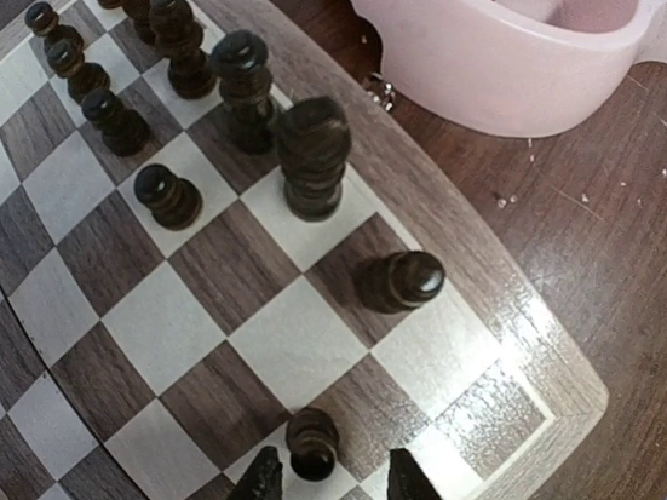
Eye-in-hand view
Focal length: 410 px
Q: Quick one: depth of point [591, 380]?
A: 12.1 cm
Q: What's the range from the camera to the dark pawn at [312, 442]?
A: 9.3 cm
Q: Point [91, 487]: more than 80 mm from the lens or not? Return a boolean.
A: true
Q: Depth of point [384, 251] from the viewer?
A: 12.3 cm
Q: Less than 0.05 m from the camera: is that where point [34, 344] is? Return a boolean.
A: false
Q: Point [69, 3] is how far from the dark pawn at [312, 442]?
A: 19.3 cm
